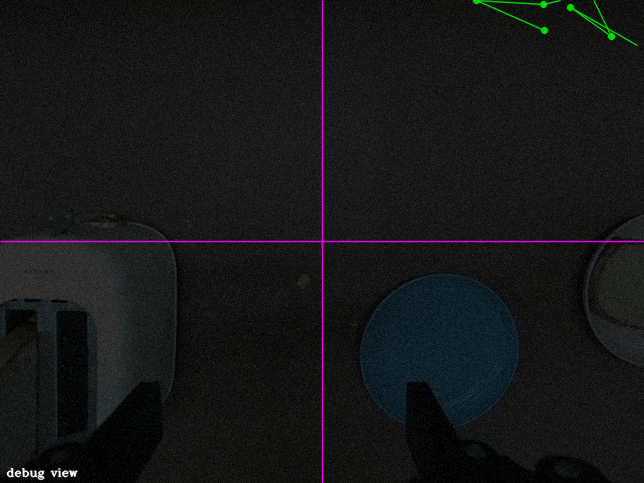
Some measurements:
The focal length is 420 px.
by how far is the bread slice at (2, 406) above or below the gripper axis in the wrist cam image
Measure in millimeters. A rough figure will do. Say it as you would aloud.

Down by seventy-nine millimetres.

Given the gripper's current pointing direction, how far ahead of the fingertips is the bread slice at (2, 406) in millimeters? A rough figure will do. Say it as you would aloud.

One hundred thirty-six millimetres.

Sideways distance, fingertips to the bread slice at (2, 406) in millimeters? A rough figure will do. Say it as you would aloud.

Left by two hundred twenty millimetres.

